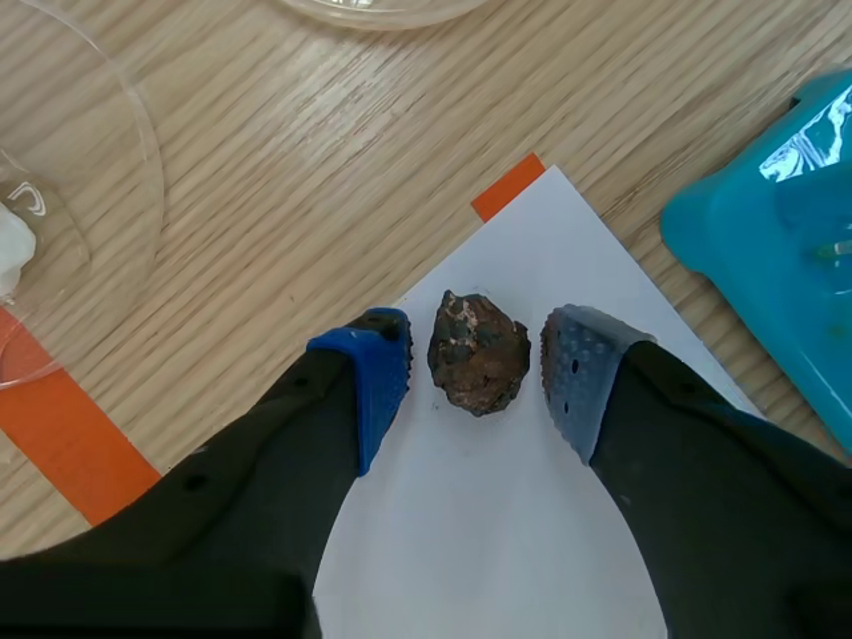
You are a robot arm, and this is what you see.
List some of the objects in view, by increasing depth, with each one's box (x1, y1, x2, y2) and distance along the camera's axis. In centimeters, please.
1. brown rock: [427, 290, 531, 417]; 10.3 cm
2. teal plastic container: [662, 71, 852, 453]; 11.1 cm
3. white cotton ball: [0, 204, 36, 298]; 11.1 cm
4. clear plastic cup: [0, 0, 164, 389]; 11.9 cm
5. orange tape strip: [0, 309, 160, 525]; 12.1 cm
6. orange tape strip: [471, 154, 546, 222]; 12.3 cm
7. white paper sheet: [314, 168, 756, 639]; 12.4 cm

